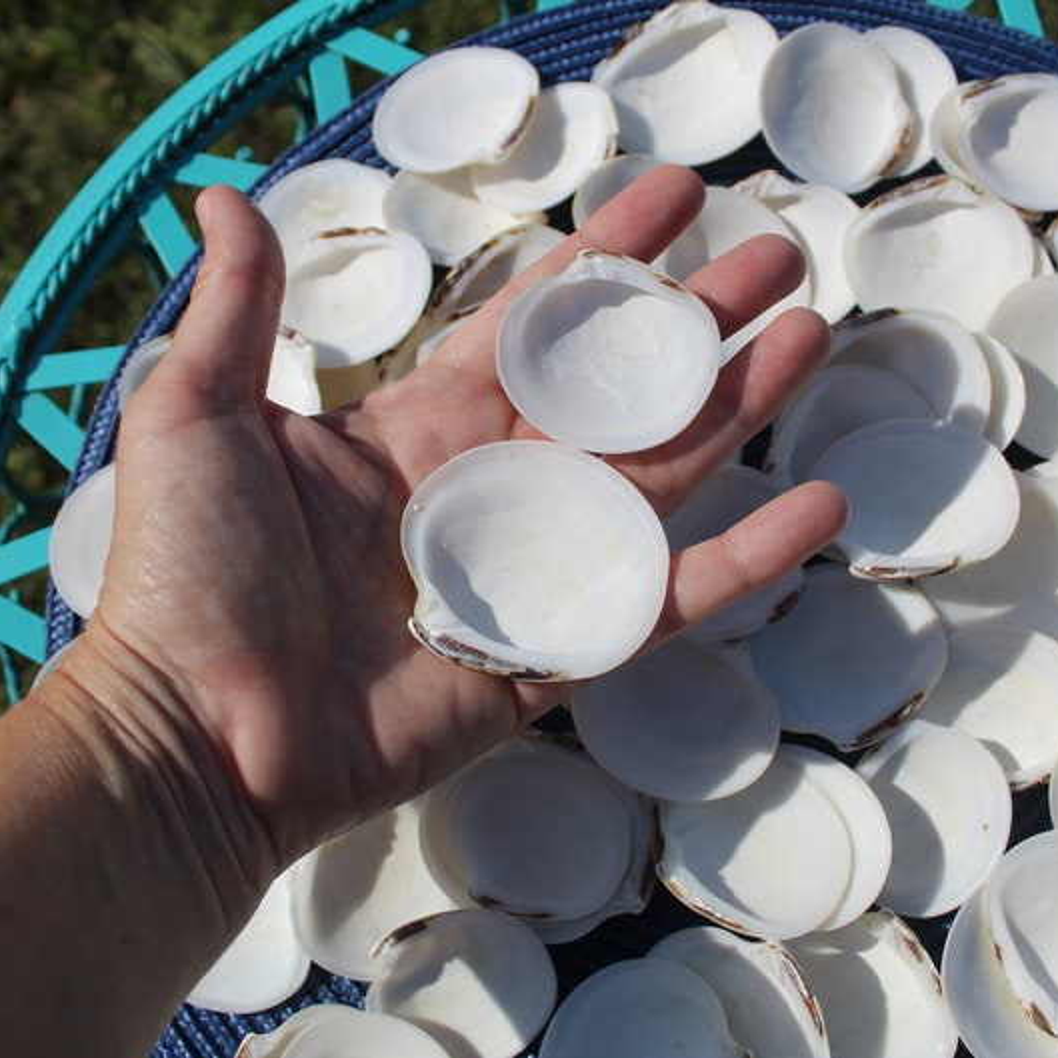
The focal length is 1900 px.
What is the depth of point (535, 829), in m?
0.438
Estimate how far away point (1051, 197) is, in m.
0.482
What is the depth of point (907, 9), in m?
0.505
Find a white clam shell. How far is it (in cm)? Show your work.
Location: (533, 563)
Edges: (403, 527), (665, 597)
Span in the image = √((665 − 403)² + (597 − 527)²) = 271 px
Actual span ≈ 6.0 cm
Depth = focal length × actual span / span in the image = 1900 × 6.0 / 271 = 42.1 cm
